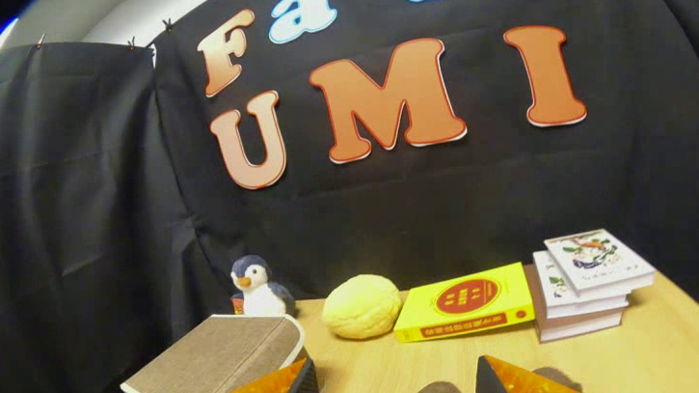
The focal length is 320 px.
Q1. Verify: width of the round yellow bun-like plush > 10 centimetres? Yes or no?
A1. Yes

Q2. How far into the scene is the yellow carton, counting from the camera in cm?
A2. 56.3

